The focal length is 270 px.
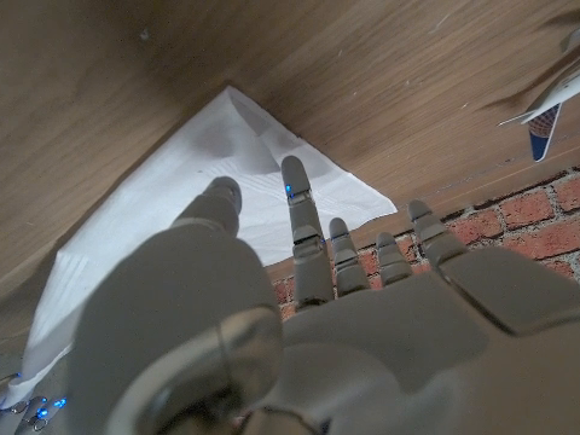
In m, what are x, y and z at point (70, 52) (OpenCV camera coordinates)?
(-0.077, -0.053, 0.103)

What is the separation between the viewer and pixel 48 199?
0.18m

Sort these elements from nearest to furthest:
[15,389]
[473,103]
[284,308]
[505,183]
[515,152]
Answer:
[473,103], [15,389], [515,152], [505,183], [284,308]

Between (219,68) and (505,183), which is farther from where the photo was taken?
(505,183)

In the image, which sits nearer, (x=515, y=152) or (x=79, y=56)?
(x=79, y=56)

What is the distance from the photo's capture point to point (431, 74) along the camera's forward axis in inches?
6.08

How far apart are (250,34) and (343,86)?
5.9 centimetres

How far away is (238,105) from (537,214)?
67.5 cm

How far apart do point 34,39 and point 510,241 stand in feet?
2.39

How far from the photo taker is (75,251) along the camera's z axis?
8.67 inches

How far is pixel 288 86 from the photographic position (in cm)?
13.9

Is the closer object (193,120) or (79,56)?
(79,56)

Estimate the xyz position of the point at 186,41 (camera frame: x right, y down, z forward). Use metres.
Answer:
(-0.039, -0.062, 0.108)

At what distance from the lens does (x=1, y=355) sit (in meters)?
0.66

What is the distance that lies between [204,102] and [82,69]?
45mm

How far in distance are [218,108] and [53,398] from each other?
36.2cm

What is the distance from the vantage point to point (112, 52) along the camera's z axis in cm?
10.6

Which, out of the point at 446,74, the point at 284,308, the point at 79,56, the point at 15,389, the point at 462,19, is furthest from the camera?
the point at 284,308

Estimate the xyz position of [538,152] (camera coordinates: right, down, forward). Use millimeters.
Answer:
(193, -46, 194)

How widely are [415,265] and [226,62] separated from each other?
645mm

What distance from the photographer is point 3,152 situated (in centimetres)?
13.7

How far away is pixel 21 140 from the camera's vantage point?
0.436 ft

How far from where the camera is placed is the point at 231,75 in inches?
4.94
